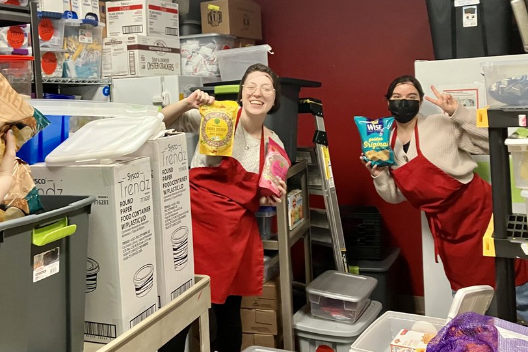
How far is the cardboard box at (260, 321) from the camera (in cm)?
305.5
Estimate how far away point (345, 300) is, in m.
3.109
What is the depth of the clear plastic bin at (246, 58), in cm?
373.0
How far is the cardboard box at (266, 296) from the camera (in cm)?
305.3
